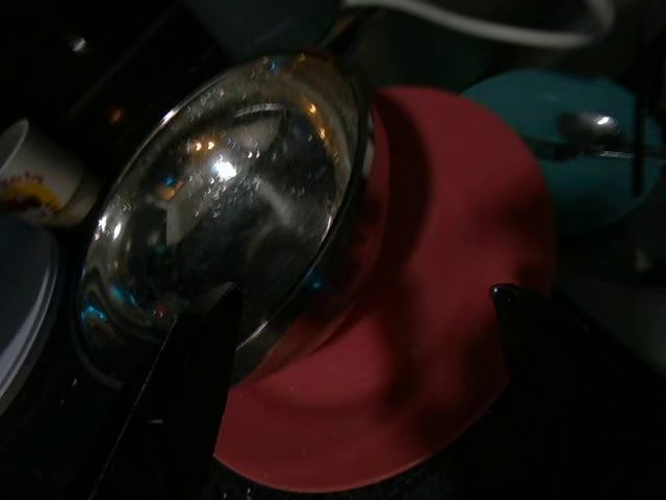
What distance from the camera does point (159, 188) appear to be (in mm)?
246

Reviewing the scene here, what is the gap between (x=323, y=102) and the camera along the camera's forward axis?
19.3cm

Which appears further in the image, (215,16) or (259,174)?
(215,16)

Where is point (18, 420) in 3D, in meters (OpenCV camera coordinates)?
(-0.243, 0.134, 0.328)

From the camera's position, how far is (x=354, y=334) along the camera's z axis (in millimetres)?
206

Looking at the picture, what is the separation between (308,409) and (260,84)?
6.37 inches

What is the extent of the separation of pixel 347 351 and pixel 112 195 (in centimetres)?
16.5

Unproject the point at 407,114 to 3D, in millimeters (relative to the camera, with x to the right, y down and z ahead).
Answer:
(39, -71, 228)

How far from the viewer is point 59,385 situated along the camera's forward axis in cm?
33.3

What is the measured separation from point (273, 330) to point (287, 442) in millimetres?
77

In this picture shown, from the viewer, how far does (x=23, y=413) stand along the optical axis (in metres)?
0.330

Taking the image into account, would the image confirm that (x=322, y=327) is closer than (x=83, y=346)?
Yes

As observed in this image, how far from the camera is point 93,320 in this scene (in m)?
0.210

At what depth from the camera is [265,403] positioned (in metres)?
0.209

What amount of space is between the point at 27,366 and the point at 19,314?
43 millimetres

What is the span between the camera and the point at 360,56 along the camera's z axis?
0.376m

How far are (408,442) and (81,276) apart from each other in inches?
7.31

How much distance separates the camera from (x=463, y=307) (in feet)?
0.588

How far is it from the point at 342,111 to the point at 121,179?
152 millimetres

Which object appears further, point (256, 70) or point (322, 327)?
point (256, 70)

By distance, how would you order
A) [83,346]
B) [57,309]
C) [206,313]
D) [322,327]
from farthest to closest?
[57,309] > [83,346] > [322,327] > [206,313]

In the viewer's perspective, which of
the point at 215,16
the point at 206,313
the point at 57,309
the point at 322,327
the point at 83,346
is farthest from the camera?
the point at 57,309

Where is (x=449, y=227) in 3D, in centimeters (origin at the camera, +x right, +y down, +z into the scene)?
(5.5, -0.9, 20.2)
